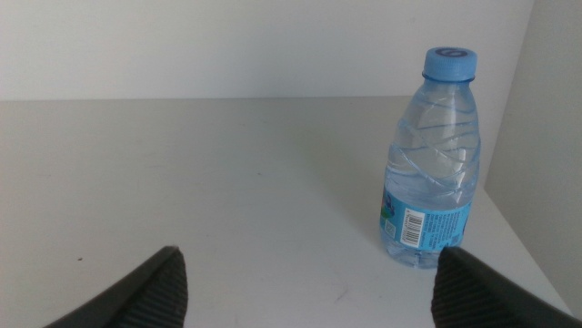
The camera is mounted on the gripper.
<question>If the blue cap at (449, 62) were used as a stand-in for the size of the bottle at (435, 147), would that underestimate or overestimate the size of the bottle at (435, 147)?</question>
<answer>underestimate</answer>
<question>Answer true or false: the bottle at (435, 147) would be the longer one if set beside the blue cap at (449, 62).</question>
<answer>true</answer>
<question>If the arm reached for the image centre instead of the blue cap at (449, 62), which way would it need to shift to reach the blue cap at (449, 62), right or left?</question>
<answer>right</answer>
